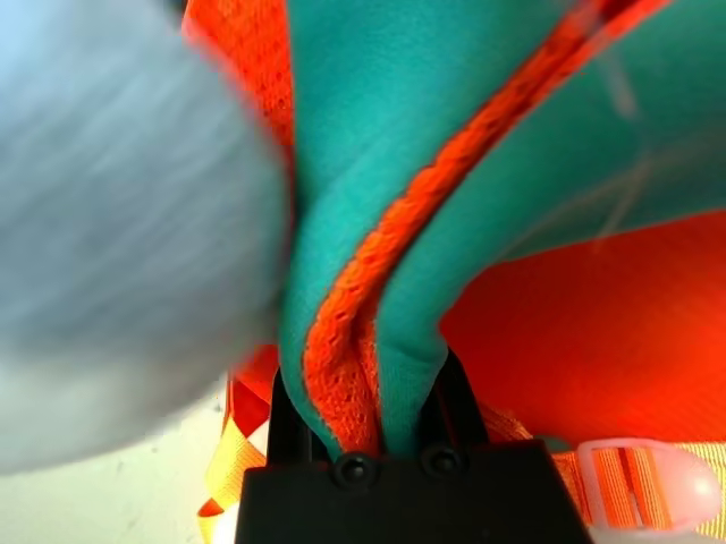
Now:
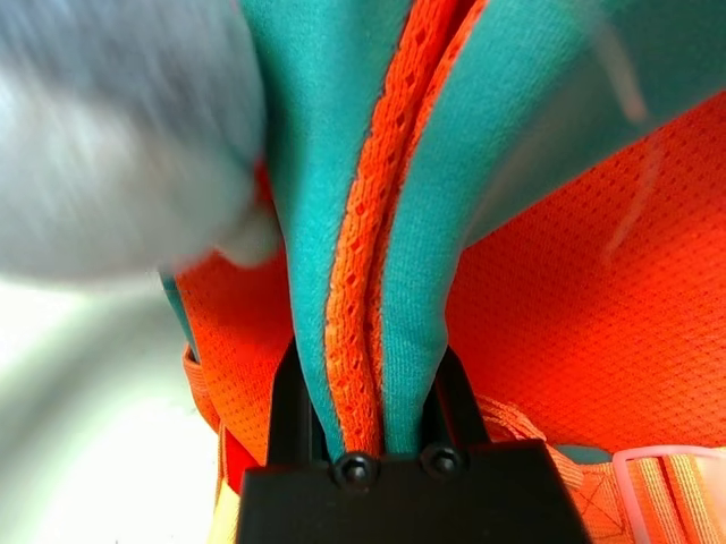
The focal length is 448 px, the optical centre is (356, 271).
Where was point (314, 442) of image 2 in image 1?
on the gripper
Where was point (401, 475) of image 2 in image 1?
on the gripper
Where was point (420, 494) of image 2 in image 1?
on the gripper
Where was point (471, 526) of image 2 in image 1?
on the gripper
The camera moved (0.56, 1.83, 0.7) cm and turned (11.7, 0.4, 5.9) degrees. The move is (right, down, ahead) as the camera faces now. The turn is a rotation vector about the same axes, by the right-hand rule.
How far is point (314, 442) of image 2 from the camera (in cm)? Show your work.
Match in image 1: it moves with the camera, so can't triangulate
Estimated depth ≈ 8.0 cm
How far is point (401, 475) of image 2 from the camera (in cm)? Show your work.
Match in image 1: it moves with the camera, so can't triangulate
Estimated depth ≈ 6.8 cm
